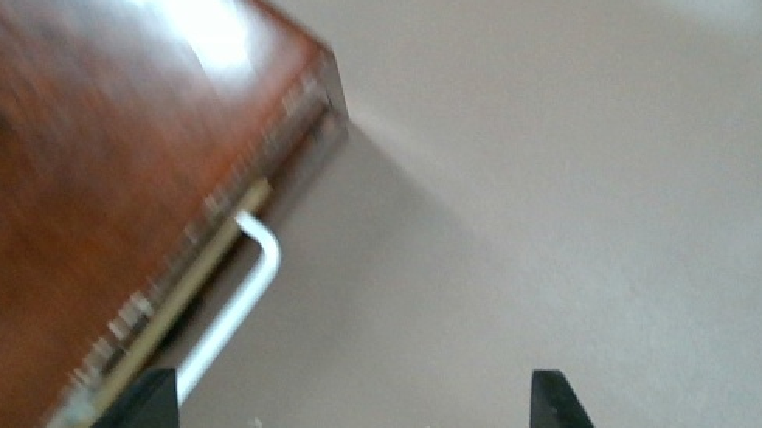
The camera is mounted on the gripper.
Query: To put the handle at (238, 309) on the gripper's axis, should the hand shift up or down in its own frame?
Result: down
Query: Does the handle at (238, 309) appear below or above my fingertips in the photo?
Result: above
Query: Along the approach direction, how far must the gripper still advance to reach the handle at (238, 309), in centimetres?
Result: 15.0
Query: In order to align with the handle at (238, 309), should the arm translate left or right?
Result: left
